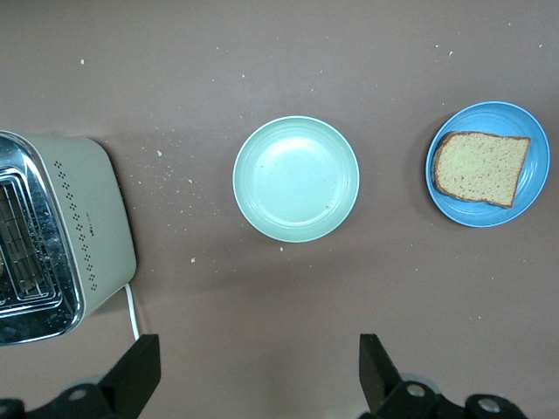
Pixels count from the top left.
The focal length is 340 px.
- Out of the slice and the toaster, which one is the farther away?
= slice
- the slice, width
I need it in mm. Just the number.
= 136
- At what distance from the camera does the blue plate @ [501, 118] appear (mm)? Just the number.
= 535
